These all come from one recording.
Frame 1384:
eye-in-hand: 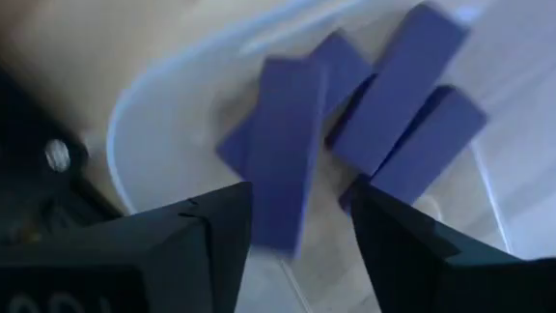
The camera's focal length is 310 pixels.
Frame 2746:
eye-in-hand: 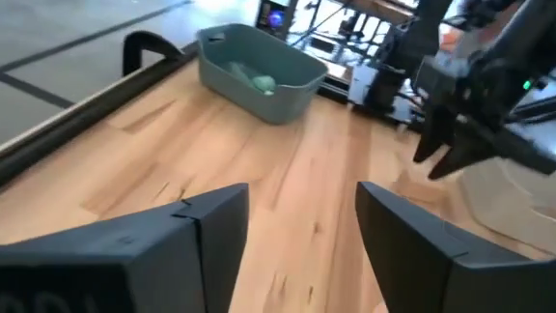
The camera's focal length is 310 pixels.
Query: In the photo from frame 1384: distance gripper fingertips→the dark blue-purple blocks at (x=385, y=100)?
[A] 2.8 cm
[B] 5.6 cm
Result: B
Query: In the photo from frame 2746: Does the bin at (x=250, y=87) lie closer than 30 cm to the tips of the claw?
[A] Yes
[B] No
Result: B
